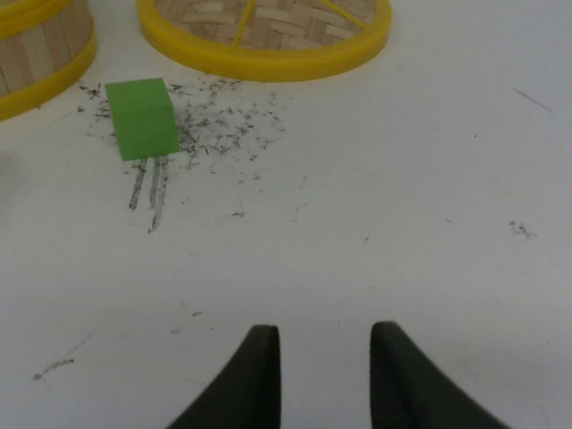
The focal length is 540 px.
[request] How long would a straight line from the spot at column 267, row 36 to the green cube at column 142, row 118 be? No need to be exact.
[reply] 6 in
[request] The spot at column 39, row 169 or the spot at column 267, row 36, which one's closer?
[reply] the spot at column 39, row 169
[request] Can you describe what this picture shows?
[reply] A green cube sits on a scuffed white surface near yellow-rimmed, woven and wooden-looking objects, with two dark gripper fingers at the bottom edge.
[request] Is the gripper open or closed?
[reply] Open
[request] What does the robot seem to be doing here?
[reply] It seems to be getting ready to pick up or move a green cube on a table.
